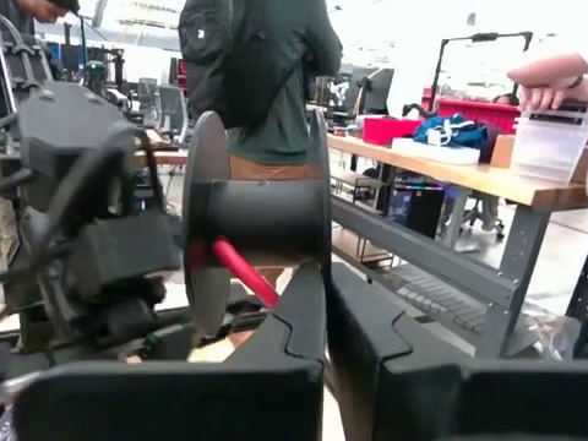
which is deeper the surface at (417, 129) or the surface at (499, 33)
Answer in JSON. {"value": "surface at (499, 33)"}
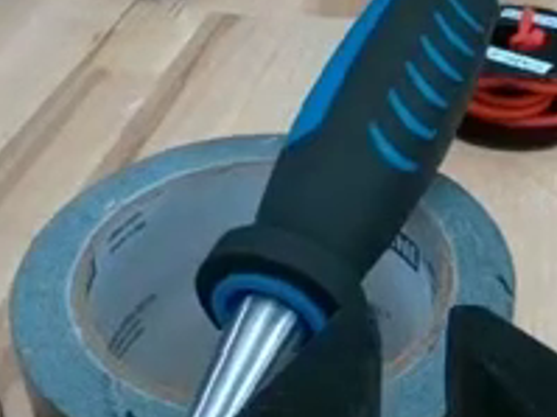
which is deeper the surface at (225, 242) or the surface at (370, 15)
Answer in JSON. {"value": "surface at (370, 15)"}
